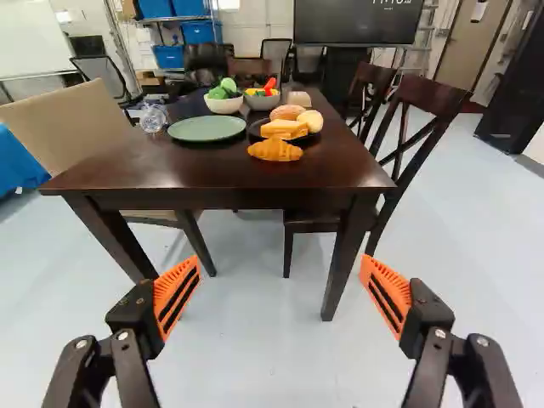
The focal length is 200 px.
Work out the camera-relative left/right, up/down and forward/back move that takes the black plate located at x=253, y=131 to the spot where the golden-orange ridged croissant located at x=273, y=149 is.
A: right by 2.7 inches, down by 4.0 inches and back by 5.7 inches B: left by 2.7 inches, down by 4.0 inches and back by 5.7 inches C: left by 2.7 inches, up by 4.0 inches and back by 5.7 inches D: right by 2.7 inches, up by 4.0 inches and back by 5.7 inches
A: right by 2.7 inches, down by 4.0 inches and back by 5.7 inches
Please state how far the round grey-green plate located at x=201, y=127 has to travel left/right, up/down and forward/back, in directions relative to the camera, to get to the golden-orange ridged croissant located at x=273, y=149.
A: left by 9.9 inches, up by 5.2 inches and back by 7.3 inches B: right by 9.9 inches, up by 5.2 inches and back by 7.3 inches C: right by 9.9 inches, down by 5.2 inches and back by 7.3 inches D: left by 9.9 inches, down by 5.2 inches and back by 7.3 inches
C: right by 9.9 inches, down by 5.2 inches and back by 7.3 inches
Would the robot find the golden-orange ridged croissant too wide for its fingers, which open to 3.5 inches?
A: No B: Yes
A: No
